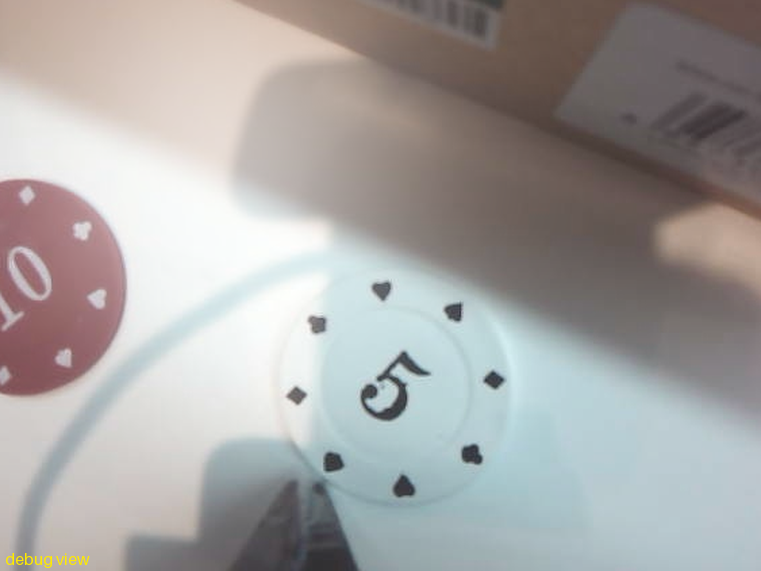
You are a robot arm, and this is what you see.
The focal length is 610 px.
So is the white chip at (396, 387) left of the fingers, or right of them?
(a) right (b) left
(a)

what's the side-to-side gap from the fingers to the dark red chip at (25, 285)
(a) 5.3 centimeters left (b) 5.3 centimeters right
(a)

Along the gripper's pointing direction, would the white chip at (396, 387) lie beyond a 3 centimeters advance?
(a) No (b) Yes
(a)

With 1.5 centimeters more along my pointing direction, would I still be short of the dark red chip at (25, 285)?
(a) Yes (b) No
(a)

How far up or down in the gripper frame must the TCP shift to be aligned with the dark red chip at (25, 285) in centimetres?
1.7 centimeters up

